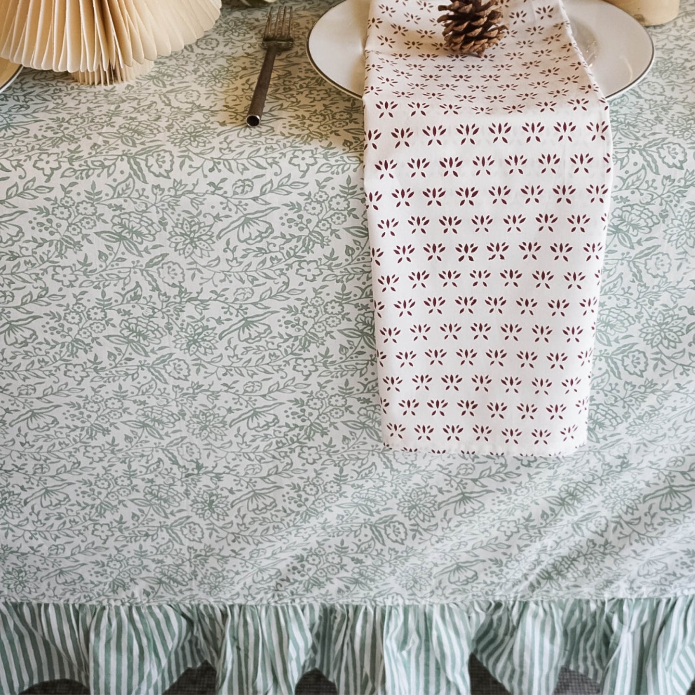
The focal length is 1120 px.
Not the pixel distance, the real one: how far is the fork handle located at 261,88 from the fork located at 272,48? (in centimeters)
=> Around 7.1 cm.
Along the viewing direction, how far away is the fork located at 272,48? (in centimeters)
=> 90.0 cm.
